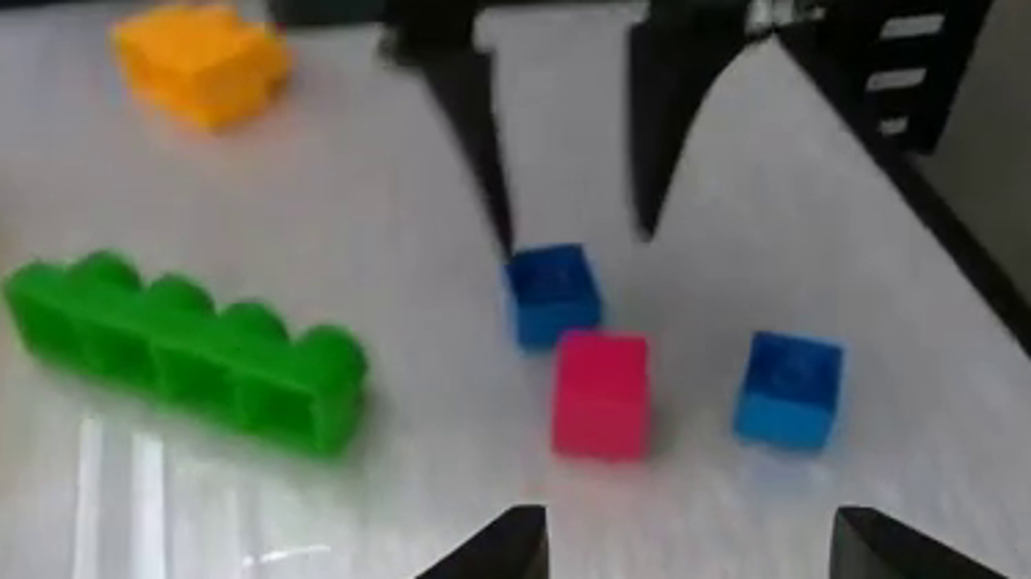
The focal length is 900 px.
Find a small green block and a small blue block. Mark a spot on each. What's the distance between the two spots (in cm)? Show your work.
Small green block: pixel (216, 359), depth ≈ 28.4 cm
Small blue block: pixel (552, 285), depth ≈ 32.6 cm
Difference across the image ≈ 11.0 cm
Depth difference = 32.6 - 28.4 = 4.2 cm
Distance = √(difference across the image² + depth difference²) = √(11.0² + 4.2²) = 11.8 cm
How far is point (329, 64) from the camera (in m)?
0.46
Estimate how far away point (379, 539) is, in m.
0.28
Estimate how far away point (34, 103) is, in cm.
43.2
